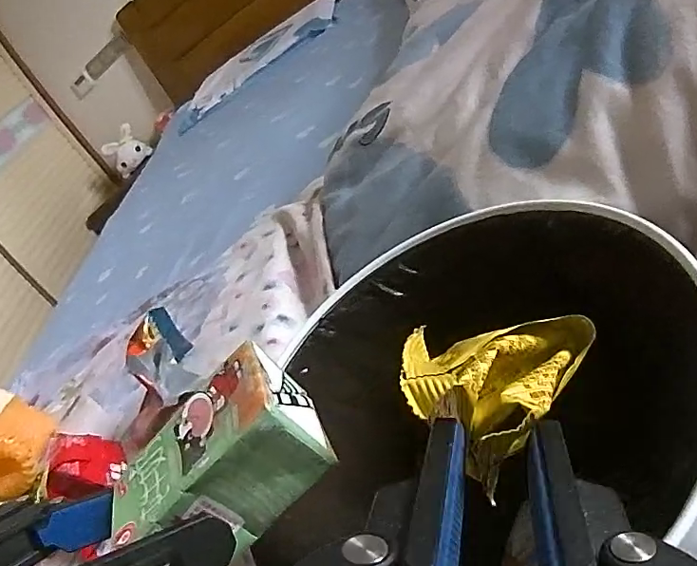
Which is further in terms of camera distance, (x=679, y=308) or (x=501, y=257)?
(x=501, y=257)

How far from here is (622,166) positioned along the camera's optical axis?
26.6 centimetres

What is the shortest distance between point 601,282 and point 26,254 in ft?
7.81

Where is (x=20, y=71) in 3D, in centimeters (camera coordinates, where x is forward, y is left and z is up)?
(239.8, 165.9, 98.4)

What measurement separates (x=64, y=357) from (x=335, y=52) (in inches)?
36.99

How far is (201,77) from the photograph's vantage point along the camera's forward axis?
7.679 feet

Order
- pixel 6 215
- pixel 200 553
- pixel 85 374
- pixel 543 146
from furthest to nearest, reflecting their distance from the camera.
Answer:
pixel 6 215, pixel 85 374, pixel 543 146, pixel 200 553

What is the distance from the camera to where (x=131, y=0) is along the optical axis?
221.2cm

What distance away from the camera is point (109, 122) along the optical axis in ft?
8.43

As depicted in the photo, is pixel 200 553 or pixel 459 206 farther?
pixel 459 206

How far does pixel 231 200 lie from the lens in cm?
97.8

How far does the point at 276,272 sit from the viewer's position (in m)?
0.42

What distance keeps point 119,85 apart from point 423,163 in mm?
2526

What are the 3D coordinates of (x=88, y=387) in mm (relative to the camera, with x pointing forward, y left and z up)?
(554, 272, -103)

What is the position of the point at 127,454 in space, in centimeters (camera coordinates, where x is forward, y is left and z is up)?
(38.7, 16.3, -11.9)

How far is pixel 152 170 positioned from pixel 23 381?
1.01 m

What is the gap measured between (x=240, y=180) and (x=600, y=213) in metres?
0.89

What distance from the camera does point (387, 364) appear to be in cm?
29.0

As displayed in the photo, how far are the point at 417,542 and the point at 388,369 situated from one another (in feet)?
0.69

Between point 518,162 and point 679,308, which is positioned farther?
point 518,162

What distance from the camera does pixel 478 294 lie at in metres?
0.28

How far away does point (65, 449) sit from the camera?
1.150ft

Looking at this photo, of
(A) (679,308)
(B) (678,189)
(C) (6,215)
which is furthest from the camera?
(C) (6,215)
